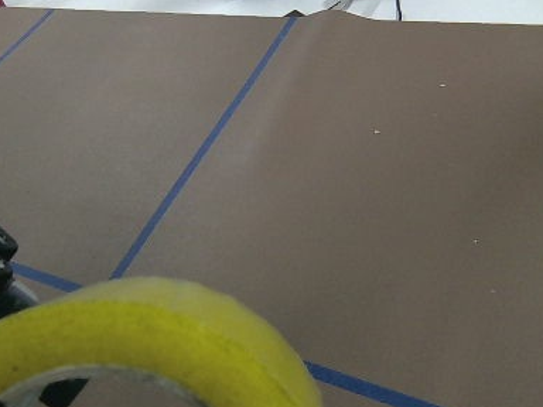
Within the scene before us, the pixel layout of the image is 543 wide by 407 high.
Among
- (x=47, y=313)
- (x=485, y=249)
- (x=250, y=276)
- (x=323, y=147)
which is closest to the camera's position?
(x=47, y=313)

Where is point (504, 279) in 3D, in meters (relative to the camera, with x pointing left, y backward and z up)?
(-0.159, -0.464, -0.051)

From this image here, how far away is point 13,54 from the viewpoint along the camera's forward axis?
0.87 m

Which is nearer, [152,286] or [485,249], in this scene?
[152,286]

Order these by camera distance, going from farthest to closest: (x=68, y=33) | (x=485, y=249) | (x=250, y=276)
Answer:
(x=68, y=33) > (x=250, y=276) > (x=485, y=249)

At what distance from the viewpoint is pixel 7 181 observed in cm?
67.8

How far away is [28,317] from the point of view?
0.16 meters

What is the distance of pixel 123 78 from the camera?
2.481ft

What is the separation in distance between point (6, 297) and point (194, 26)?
2.052 ft

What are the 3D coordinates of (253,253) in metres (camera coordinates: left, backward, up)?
(0.015, -0.531, -0.040)

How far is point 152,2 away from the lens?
42.93 inches

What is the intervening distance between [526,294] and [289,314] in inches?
6.36

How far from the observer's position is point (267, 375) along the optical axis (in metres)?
0.15

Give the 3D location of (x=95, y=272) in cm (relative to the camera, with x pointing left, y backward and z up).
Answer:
(15.2, -56.0, -5.9)

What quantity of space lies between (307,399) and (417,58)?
536mm

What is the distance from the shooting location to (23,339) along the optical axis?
15.6cm

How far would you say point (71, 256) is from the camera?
580 millimetres

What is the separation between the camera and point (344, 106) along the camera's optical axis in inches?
24.53

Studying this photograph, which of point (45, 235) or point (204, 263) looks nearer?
point (204, 263)

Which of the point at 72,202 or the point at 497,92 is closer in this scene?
the point at 497,92

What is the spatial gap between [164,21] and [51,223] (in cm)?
33.3

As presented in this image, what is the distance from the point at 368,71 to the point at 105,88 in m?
0.31

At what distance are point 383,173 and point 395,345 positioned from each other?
0.16 metres
